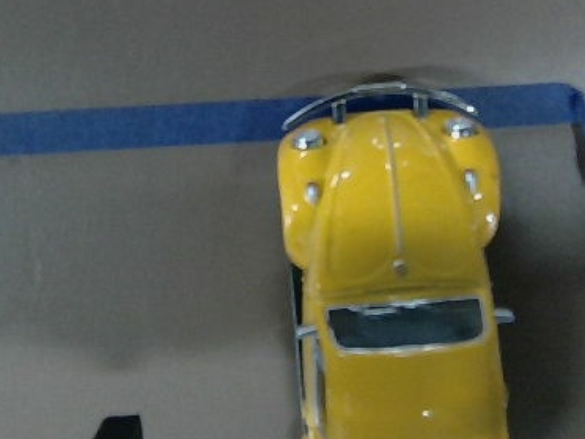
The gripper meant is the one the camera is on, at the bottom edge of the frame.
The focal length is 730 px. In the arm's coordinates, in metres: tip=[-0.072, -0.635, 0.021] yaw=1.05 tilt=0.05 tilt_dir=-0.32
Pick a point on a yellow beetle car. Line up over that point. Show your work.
Yellow beetle car: at (390, 184)
Going straight down, the gripper lands at: (368, 424)
Offset right in the picture ≈ 0.004 m
Offset up in the picture ≈ 0.054 m
Picture right, in the arm's axes = (cos(yaw), sin(yaw)) = (cos(1.05), sin(1.05)) = (0.498, 0.867)
Picture up, in the arm's axes = (-sin(yaw), cos(yaw)) = (-0.867, 0.498)
Move = offset right × picture right + offset up × picture up = 0.004 × (0.498, 0.867) + 0.054 × (-0.867, 0.498) = (-0.045, 0.030) m
Goal = tip + move = (-0.072, -0.635) + (-0.045, 0.030) = (-0.117, -0.605) m
Length of the move = √((-0.045)² + 0.030²) = 0.054 m
Lined up to begin with (within 0.02 m)? 0.054 ≥ 0.02, so no
